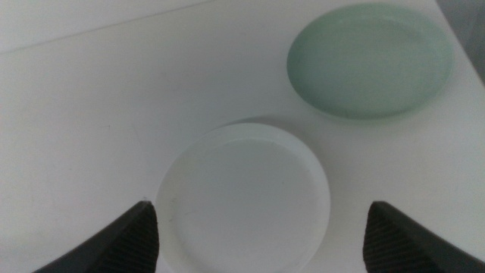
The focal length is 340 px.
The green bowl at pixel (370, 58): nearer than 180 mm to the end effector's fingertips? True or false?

false

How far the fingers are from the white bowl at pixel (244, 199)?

Close to 24.8 cm.

